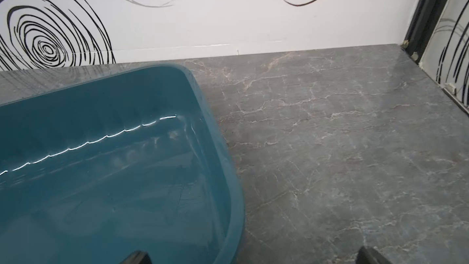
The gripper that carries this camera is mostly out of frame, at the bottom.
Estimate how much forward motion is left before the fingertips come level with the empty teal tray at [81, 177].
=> 12.9 centimetres.
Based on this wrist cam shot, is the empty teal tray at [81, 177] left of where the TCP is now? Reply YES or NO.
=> YES.
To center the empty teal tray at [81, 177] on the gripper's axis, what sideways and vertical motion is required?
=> 18.7 centimetres left; 5.7 centimetres down.
